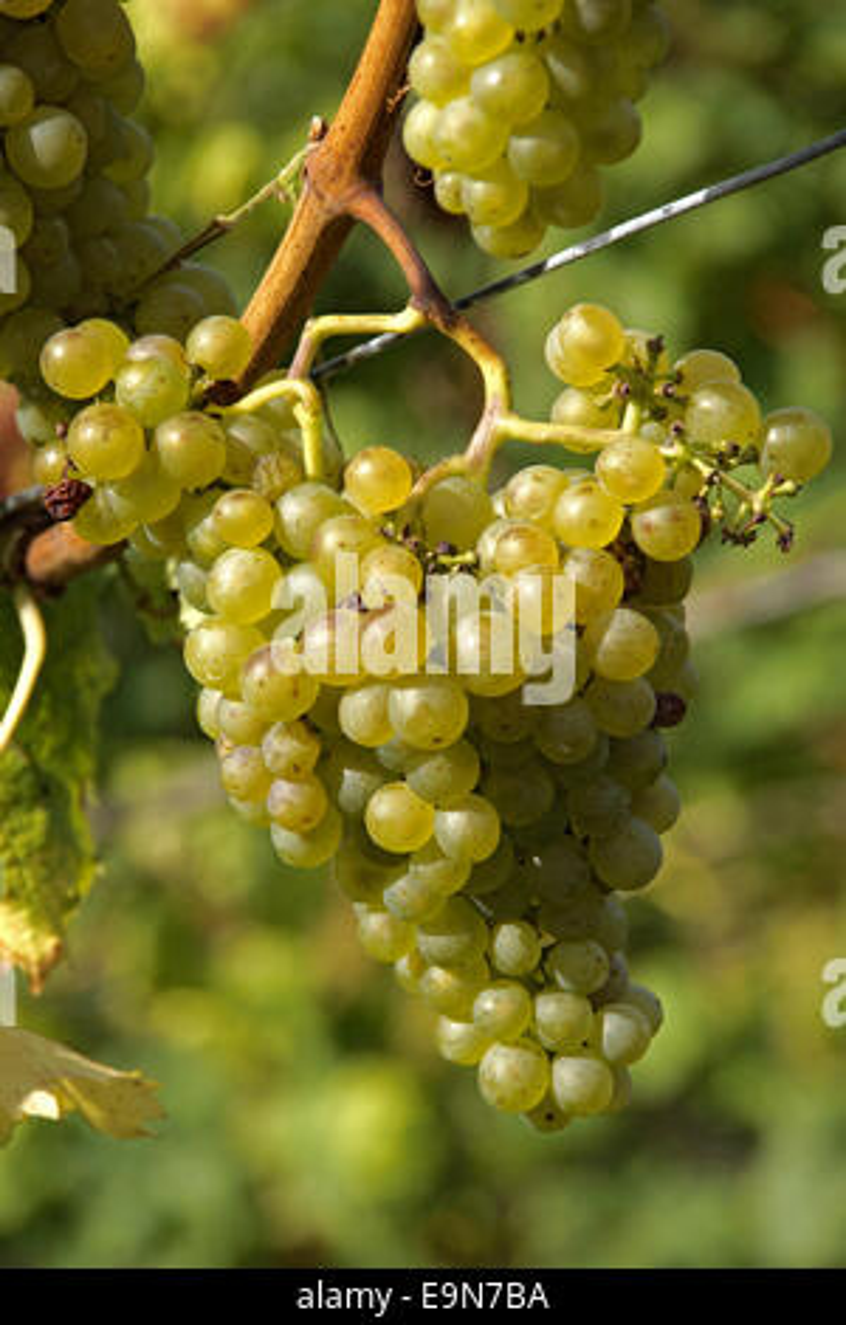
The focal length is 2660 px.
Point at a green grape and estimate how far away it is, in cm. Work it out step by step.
Position in the image: (585, 345)
Edges: (562, 379), (607, 311)
Span in pixels = √((607 - 562)² + (379 - 311)²) = 82 px
Physical span ≈ 1.6 cm
Depth = focal length · physical span / span in pixels = 2660 · 1.6 / 82 = 51.9 cm
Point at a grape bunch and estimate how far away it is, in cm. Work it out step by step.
Position in the image: (444, 661)
Edges: (218, 317), (647, 1044)
Span in pixels = √((647 - 218)² + (1044 - 317)²) = 844 px
Physical span ≈ 16.8 cm
Depth = focal length · physical span / span in pixels = 2660 · 16.8 / 844 = 52.9 cm
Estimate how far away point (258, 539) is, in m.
0.527
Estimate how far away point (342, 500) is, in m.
0.524
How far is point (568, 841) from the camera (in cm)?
54.0
